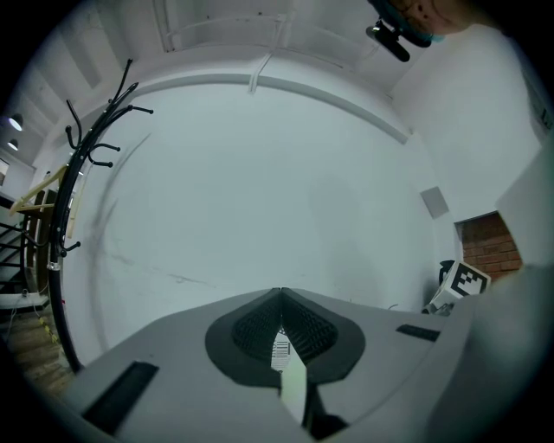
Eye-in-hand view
> please estimate depth for point (379, 232)
Use millimetres.
The image puts point (379, 232) at a depth of 491mm.
> Judging from the image, how far is point (159, 182) from point (379, 232)? Use millimetres.
A string stretched from point (159, 182) to point (379, 232) would measure 911mm.
> Determine the additional camera distance of point (183, 263) over point (248, 331). Use millimetres.
Along the optical axis, point (183, 263) is offset behind point (248, 331) by 280mm.
> How far is point (331, 208) to point (312, 169)? Use millimetres.
Measured point to point, point (331, 208) and point (312, 169) are 176mm apart.
> Find the depth of point (365, 115). Use millimetres.
Judging by eye, point (365, 115) is 674mm from the camera.
> Measure how far point (248, 331) and point (365, 115) are from each other. Use millimetres.
A straight line from point (248, 331) to point (365, 115) would be 1209mm long.
> What's the depth of point (159, 182) in this frame? Use millimetres.
The distance from the camera to point (159, 182) is 378mm.
> Could you estimate how far point (312, 169) is from the camera? Use millimetres.
The depth of point (312, 169) is 496mm.
